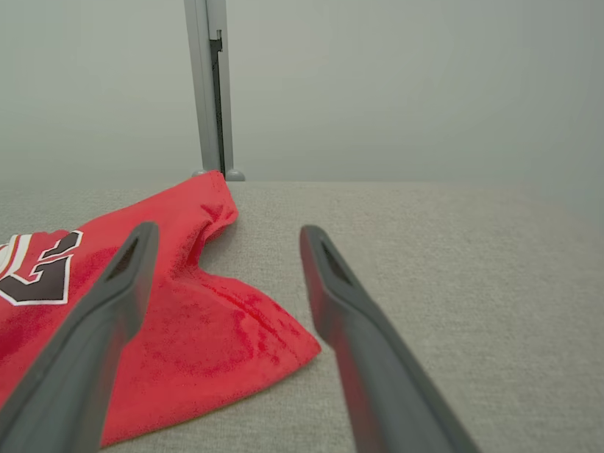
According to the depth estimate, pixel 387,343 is 0.076 m from the camera.
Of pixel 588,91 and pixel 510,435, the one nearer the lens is pixel 510,435.
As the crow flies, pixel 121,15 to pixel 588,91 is 0.789 m.
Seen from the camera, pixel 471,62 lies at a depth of 0.631 m.
